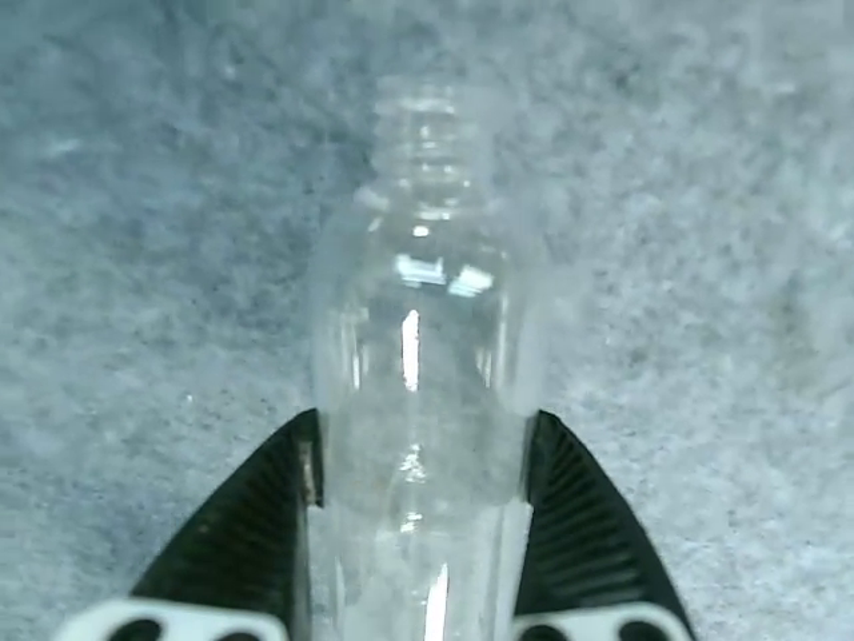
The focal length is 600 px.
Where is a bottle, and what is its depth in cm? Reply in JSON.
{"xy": [429, 301], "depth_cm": 11.6}
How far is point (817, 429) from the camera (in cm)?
13.4
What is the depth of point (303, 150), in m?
0.112
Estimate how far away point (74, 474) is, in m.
0.154
